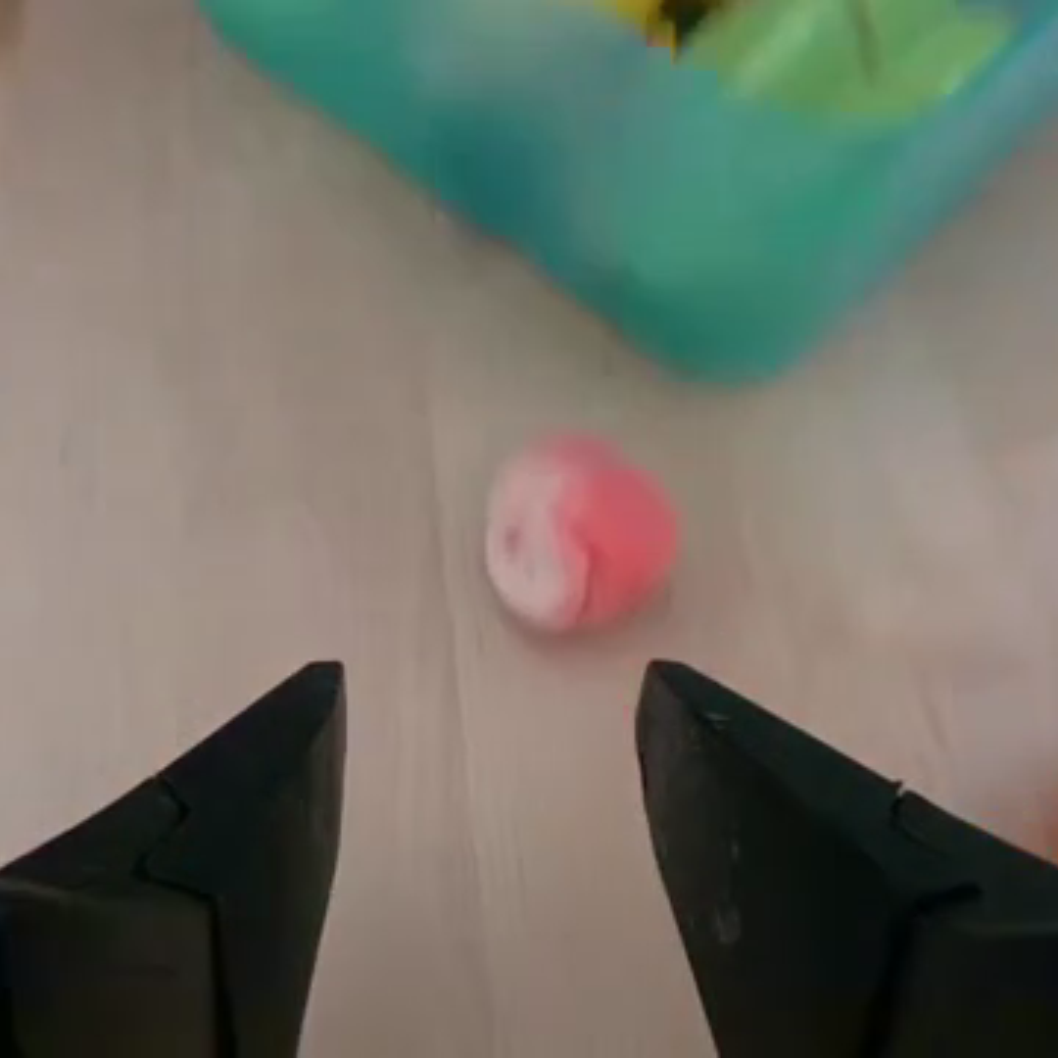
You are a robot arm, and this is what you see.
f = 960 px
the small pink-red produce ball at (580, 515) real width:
3.0 cm
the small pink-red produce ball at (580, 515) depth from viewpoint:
14.2 cm
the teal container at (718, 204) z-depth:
13.2 cm
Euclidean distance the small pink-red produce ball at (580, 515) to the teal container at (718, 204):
4.8 cm
